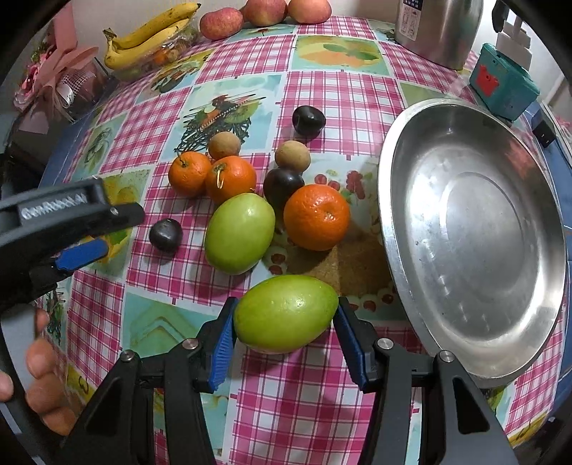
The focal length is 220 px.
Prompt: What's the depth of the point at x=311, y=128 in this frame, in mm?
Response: 152

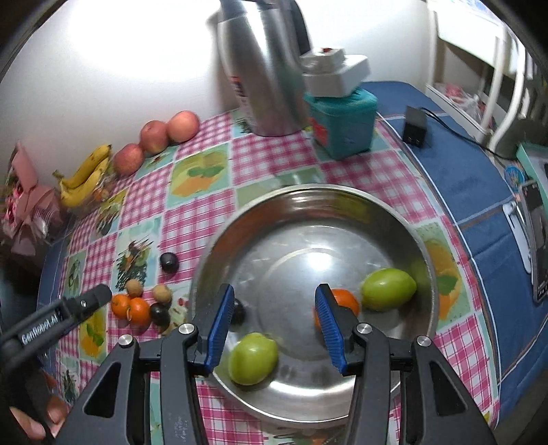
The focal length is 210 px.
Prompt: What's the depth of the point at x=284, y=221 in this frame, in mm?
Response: 234

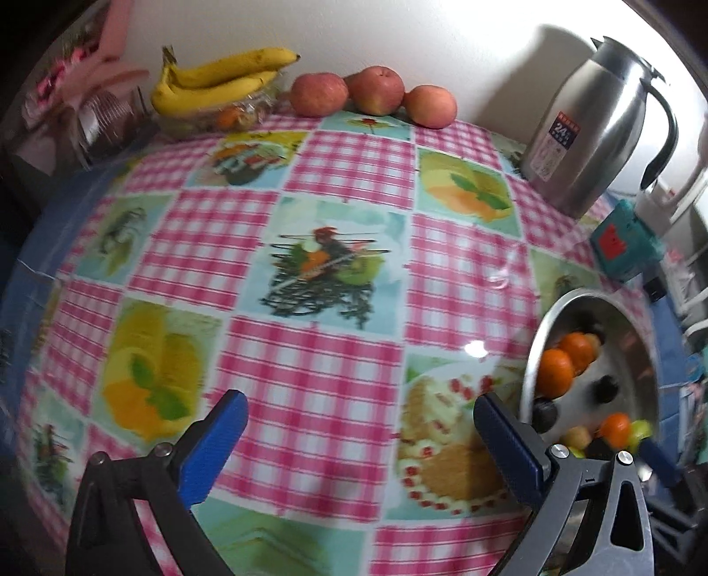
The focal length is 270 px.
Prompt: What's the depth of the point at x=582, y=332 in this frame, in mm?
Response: 194

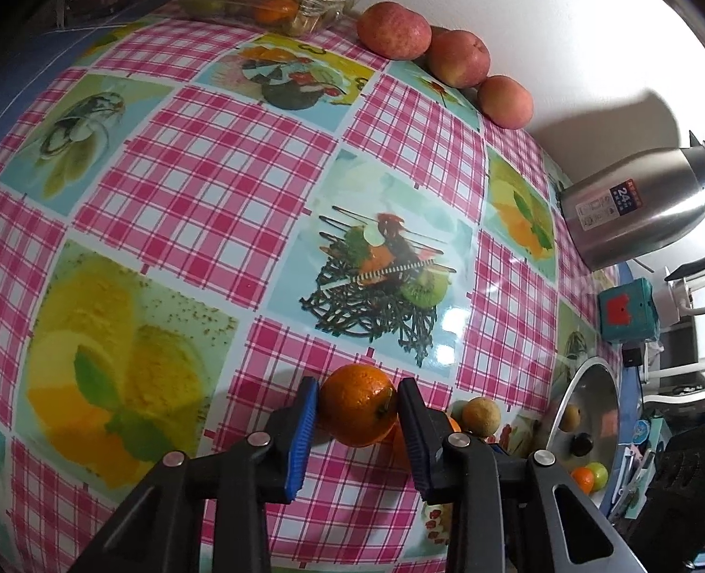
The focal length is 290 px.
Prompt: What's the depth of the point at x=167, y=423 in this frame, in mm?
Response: 102

